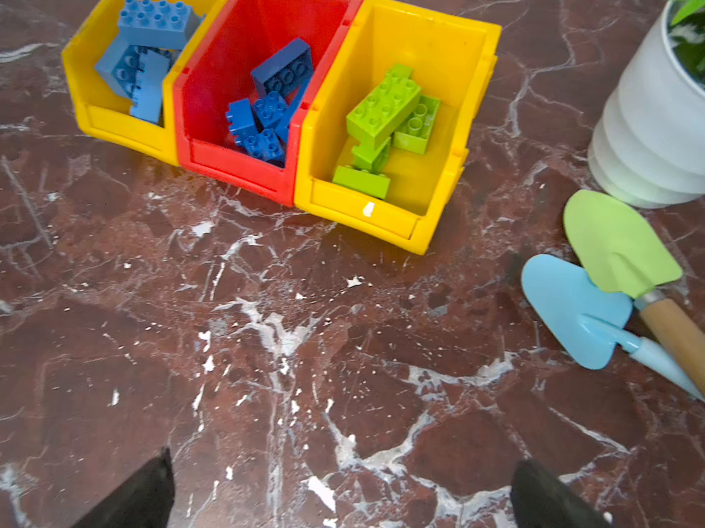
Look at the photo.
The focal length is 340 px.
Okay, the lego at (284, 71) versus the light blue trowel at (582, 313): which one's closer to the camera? the light blue trowel
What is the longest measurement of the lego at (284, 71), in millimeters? It's 67 mm long.
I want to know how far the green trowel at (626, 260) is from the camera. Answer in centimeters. About 28.6 cm.
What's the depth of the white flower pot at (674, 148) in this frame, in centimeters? Its depth is about 23.6 cm.
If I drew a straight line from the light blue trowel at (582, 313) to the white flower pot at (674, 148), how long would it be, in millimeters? ~122 mm
